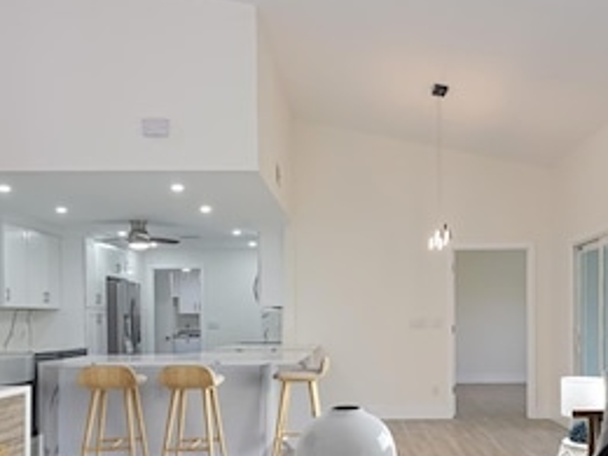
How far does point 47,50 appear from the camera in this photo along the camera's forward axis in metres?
4.81

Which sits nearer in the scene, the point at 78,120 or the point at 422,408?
the point at 78,120

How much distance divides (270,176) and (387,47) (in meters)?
1.36

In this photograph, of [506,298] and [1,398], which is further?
[506,298]

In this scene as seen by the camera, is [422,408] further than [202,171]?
Yes

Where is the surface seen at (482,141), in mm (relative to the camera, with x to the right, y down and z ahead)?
(1997, -913, 6970)

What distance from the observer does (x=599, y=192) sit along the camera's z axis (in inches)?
228

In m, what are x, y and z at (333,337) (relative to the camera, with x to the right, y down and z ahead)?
(0.37, 1.31, 7.30)

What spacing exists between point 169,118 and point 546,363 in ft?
16.4

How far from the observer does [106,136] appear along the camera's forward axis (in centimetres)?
468

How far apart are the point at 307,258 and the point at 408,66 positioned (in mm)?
2789

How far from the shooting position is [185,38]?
4779 millimetres

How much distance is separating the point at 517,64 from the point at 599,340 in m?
2.88

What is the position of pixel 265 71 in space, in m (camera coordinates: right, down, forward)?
(-0.26, -1.18, 5.22)

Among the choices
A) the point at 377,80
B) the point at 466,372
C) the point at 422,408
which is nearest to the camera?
the point at 377,80

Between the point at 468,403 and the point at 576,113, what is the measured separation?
437 cm

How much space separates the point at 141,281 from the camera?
9391mm

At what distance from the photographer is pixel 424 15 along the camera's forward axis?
175 inches

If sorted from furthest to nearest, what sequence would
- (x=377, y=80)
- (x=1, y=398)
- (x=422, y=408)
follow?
(x=422, y=408) > (x=377, y=80) > (x=1, y=398)

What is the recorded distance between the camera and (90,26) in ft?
15.8

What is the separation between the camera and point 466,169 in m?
7.48

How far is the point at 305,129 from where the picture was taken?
25.2 ft

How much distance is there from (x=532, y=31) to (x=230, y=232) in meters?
4.58
